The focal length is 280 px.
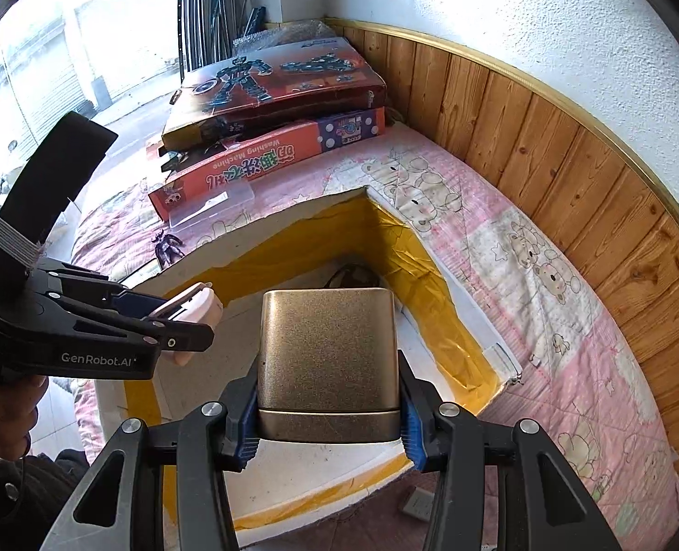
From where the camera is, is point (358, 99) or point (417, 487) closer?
point (417, 487)

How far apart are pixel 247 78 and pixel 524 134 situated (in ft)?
1.871

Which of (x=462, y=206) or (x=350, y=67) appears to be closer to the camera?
(x=462, y=206)

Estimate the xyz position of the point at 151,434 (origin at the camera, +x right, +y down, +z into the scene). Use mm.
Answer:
(-56, 48, 61)

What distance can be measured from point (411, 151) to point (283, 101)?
0.262m

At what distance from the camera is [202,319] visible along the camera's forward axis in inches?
6.68

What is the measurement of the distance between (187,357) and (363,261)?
233mm

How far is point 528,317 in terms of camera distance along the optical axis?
0.316m

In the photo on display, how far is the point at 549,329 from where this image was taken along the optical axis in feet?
0.998

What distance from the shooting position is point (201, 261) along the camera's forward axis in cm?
23.6

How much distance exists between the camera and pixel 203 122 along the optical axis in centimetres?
42.1

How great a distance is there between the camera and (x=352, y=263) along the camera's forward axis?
344 mm

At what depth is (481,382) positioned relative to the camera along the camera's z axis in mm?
213

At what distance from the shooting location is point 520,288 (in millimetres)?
339

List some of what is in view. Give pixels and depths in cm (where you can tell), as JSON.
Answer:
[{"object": "gold tin", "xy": [327, 362], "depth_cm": 8.6}, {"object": "wood-panelled wall", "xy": [559, 155]}]

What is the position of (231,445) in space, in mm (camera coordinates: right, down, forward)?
(-30, 47, 64)

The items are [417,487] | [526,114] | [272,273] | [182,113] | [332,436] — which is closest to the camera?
[332,436]

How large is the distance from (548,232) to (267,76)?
643 millimetres
